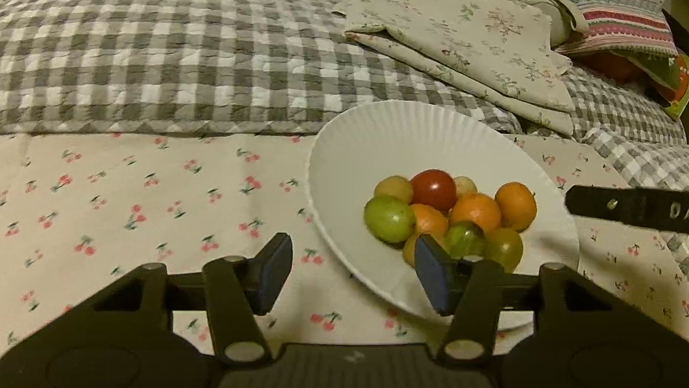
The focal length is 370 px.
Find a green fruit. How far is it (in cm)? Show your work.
Position in the image: (390, 220)
Edges: (370, 199), (408, 237)
Span in the image = √((408 - 370)² + (237 - 199)²) = 54 px
Physical span ≈ 3.4 cm
Depth = focal length × physical span / span in the image = 370 × 3.4 / 54 = 23.3 cm
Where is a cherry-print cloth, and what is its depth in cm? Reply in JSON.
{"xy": [56, 216], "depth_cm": 19.5}
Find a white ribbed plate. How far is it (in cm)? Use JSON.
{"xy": [374, 141], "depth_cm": 29.9}
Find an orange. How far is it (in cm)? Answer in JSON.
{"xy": [515, 200], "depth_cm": 25.8}
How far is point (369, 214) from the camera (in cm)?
23.4
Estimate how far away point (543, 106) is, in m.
0.415
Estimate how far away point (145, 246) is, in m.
0.203
